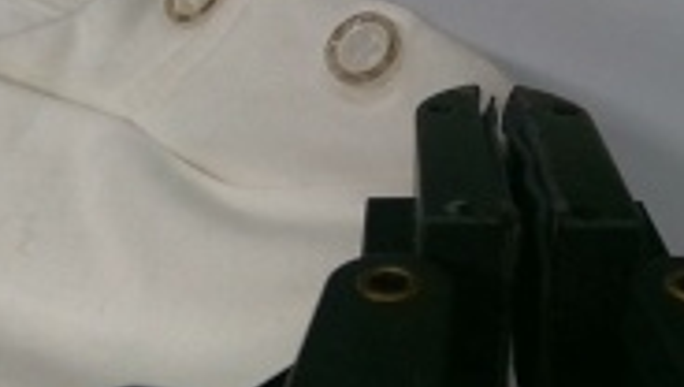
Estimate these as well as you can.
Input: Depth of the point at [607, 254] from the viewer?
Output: In this image, the depth of the point at [607, 254] is roughly 0.071 m.
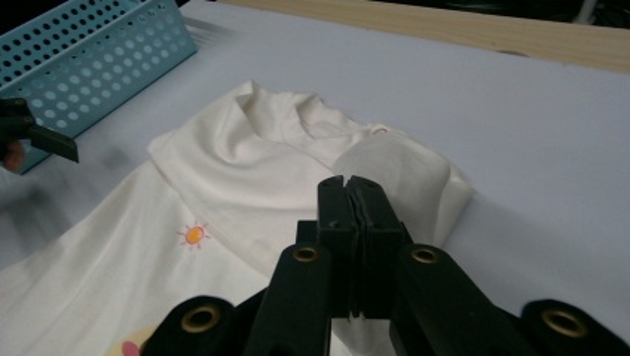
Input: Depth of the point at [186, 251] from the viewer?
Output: In this image, the depth of the point at [186, 251] is roughly 0.238 m.
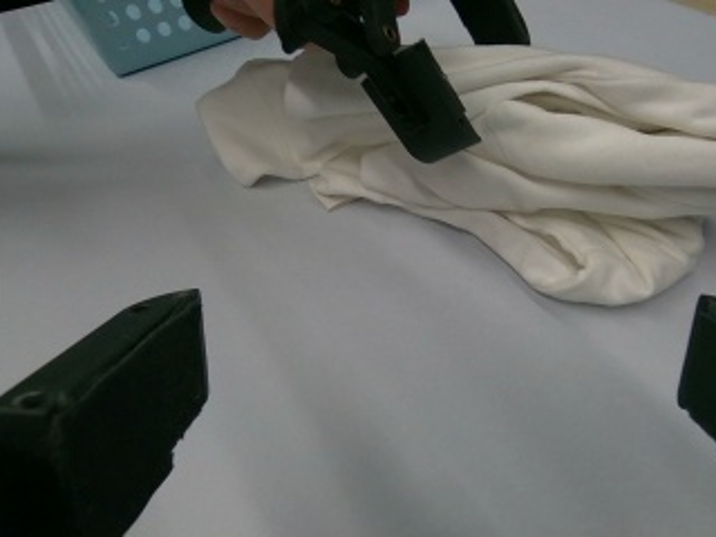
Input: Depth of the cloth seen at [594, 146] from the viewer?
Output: In this image, the depth of the cloth seen at [594, 146] is roughly 0.166 m.
